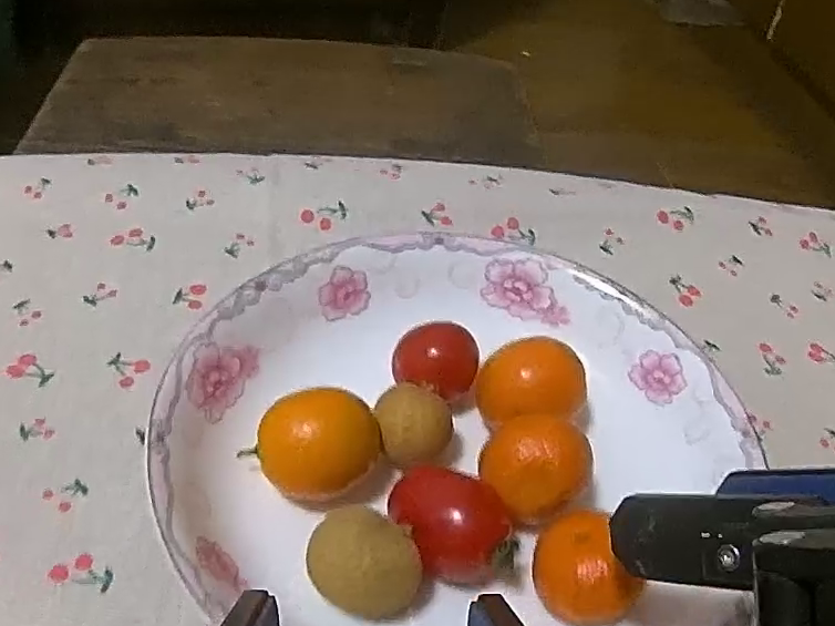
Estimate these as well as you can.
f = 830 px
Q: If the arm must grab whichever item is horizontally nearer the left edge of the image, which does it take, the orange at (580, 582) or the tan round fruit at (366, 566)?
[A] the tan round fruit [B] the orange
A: A
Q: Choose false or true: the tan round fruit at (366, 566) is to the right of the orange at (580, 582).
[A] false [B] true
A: A
